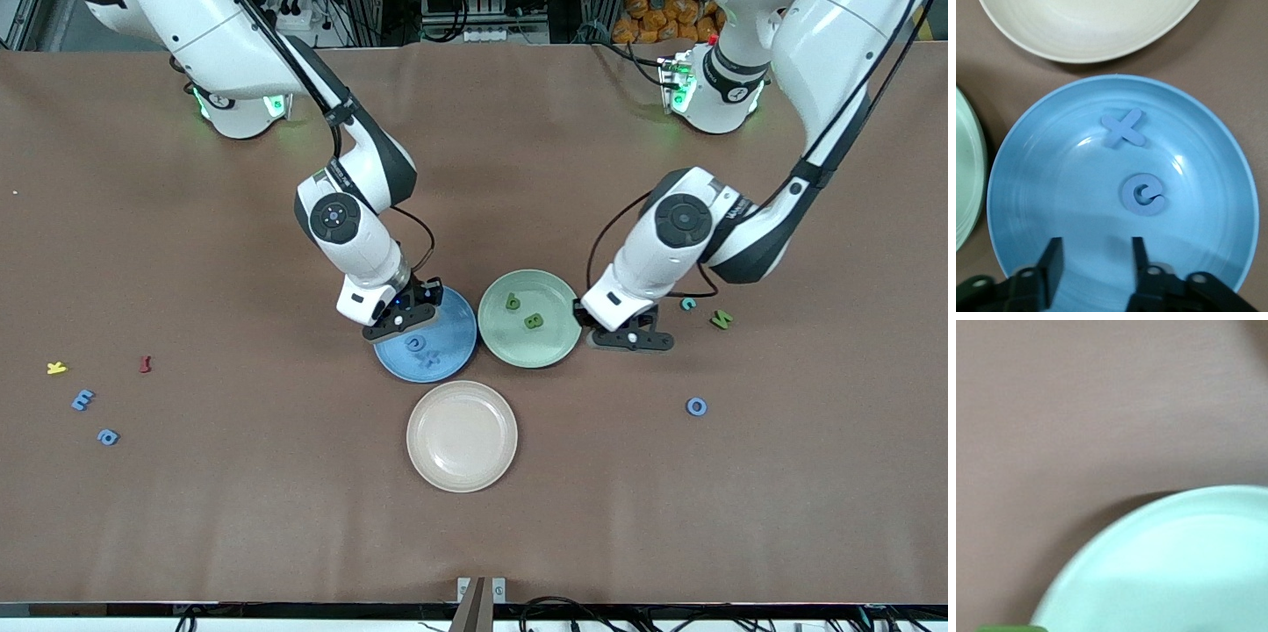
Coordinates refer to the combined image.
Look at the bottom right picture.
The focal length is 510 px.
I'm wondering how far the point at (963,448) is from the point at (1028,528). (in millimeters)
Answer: about 50 millimeters
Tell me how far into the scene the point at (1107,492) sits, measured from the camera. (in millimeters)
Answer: about 251 millimeters
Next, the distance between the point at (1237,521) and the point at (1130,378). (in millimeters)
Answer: about 87 millimeters
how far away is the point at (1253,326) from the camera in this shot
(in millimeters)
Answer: about 265 millimeters
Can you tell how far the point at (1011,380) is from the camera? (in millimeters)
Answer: about 238 millimeters
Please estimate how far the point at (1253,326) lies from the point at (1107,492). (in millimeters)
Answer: about 110 millimeters
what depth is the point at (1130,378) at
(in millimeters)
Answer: about 251 millimeters
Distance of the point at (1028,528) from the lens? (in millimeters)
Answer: about 243 millimeters
